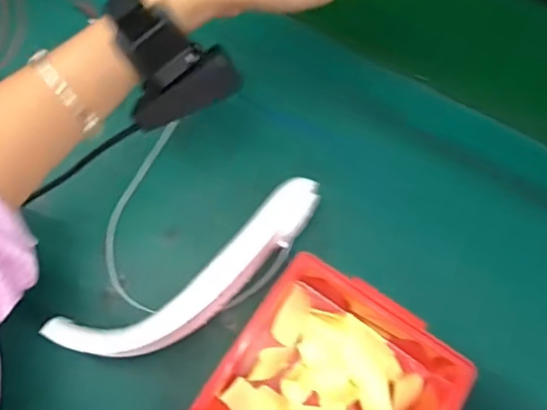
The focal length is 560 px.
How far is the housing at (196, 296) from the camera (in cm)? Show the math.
Endpoints: (51, 342), (318, 187)
Real span ≈ 20.7 cm
Span in the image = sqrt((318 - 51)^2 + (342 - 187)^2) = 309 px
Depth = focal length * real span / span in the image = 560 * 20.7 / 309 = 37.5 cm
